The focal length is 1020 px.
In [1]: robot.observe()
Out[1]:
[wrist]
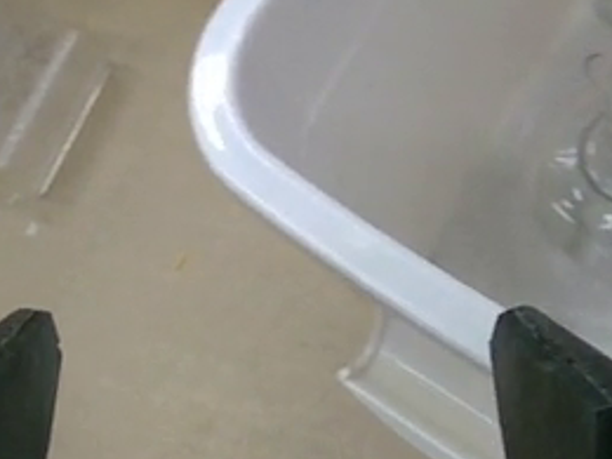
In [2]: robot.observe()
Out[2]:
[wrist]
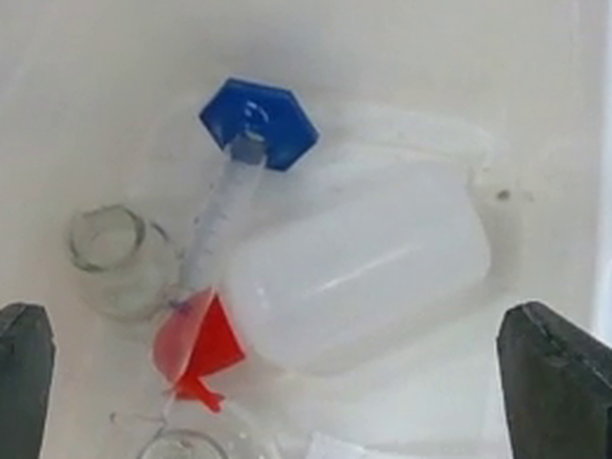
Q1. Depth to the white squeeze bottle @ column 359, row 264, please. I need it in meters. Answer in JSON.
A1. {"result_m": 0.431}

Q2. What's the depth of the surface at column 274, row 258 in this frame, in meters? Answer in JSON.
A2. {"result_m": 0.430}

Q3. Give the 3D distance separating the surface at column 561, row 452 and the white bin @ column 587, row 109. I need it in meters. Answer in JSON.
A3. {"result_m": 0.228}

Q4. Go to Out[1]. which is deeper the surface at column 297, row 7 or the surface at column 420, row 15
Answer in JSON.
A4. {"result": "surface at column 420, row 15"}

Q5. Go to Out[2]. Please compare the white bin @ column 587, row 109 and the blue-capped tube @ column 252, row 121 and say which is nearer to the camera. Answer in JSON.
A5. {"result": "white bin"}

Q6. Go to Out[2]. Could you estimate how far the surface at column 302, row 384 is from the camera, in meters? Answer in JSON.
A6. {"result_m": 0.453}

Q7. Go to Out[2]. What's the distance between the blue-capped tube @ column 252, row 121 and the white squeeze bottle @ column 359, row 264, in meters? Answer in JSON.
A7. {"result_m": 0.088}

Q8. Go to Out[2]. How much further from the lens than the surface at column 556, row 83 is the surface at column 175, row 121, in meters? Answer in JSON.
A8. {"result_m": 0.083}

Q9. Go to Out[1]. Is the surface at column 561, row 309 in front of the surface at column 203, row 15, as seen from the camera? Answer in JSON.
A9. {"result": true}

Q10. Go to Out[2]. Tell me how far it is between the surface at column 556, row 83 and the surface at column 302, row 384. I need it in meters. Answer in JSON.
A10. {"result_m": 0.169}

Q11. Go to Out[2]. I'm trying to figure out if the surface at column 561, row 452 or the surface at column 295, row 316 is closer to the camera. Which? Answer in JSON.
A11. {"result": "surface at column 561, row 452"}

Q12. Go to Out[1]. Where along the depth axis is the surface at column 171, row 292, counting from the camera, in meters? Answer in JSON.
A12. {"result_m": 0.453}

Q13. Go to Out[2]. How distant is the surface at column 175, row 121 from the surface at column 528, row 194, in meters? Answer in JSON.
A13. {"result_m": 0.176}

